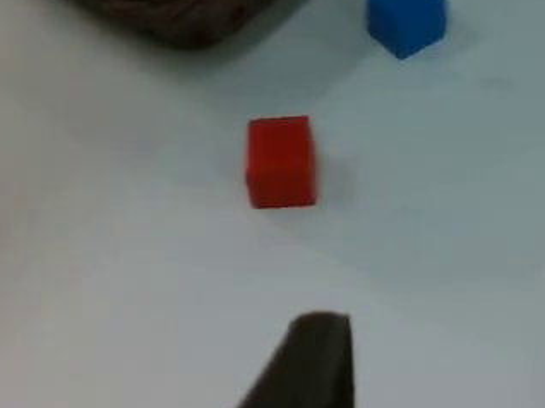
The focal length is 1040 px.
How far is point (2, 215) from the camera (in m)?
0.469
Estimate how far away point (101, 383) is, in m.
0.415
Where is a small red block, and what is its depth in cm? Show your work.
Position in the image: (281, 165)
Edge pixels: (281, 119), (281, 206)
Size in the image = 206 - 119 = 87 px
Actual size ≈ 3.9 cm
Distance from the camera = focal length * actual size / size in the image = 1040 * 3.9 / 87 = 46.6 cm
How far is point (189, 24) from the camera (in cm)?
48.4
